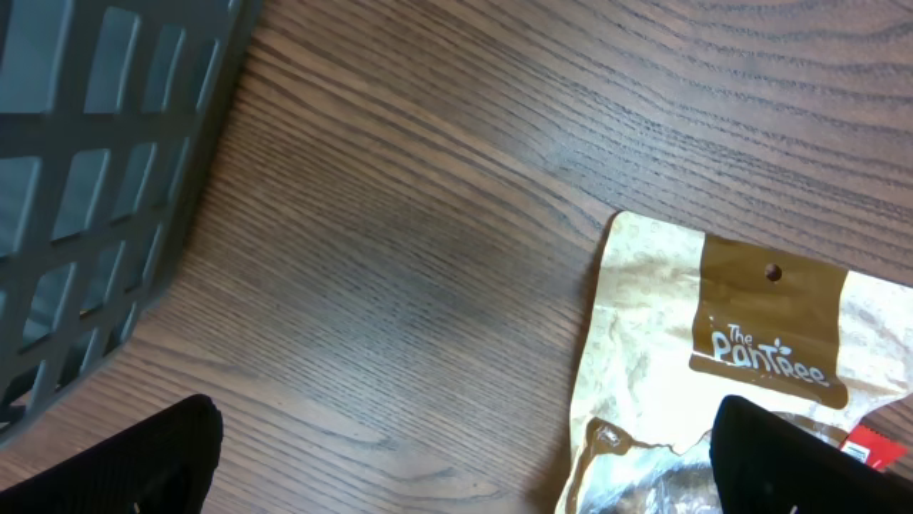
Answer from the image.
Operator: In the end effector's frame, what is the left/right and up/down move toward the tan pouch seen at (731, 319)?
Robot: Right by 0.122 m / down by 0.042 m
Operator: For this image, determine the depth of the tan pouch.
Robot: 0.205 m
